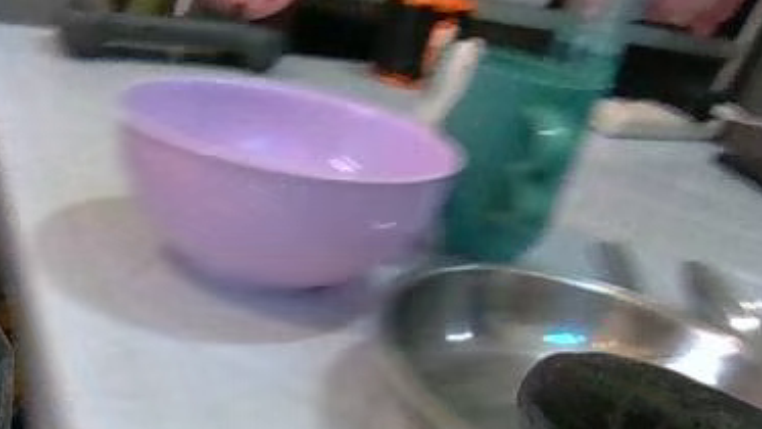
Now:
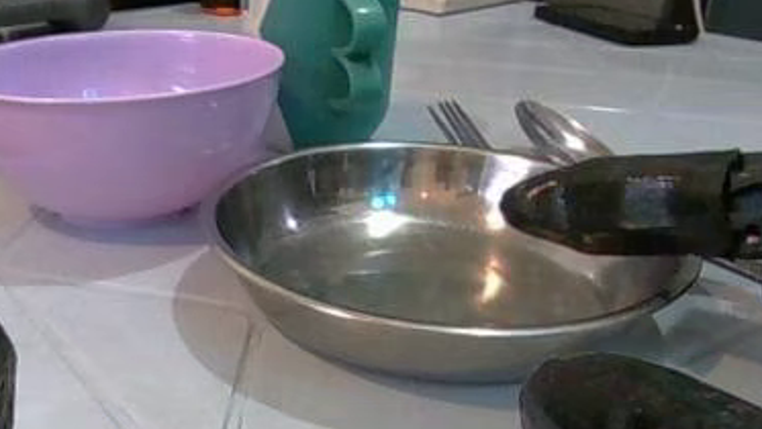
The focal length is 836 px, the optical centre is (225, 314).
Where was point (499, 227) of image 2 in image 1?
hidden
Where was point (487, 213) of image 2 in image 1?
hidden
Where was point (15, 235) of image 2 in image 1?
[141, 269]
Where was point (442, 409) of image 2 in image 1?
out of view
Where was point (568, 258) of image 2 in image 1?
out of view
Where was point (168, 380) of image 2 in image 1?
out of view
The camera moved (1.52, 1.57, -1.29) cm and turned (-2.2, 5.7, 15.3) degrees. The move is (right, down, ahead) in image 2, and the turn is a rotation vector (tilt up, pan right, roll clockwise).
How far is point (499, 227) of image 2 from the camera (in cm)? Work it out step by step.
Same point in image 1: hidden, so can't triangulate
Depth ≈ 32.8 cm
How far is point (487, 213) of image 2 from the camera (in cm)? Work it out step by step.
Same point in image 1: hidden, so can't triangulate
Depth ≈ 33.4 cm
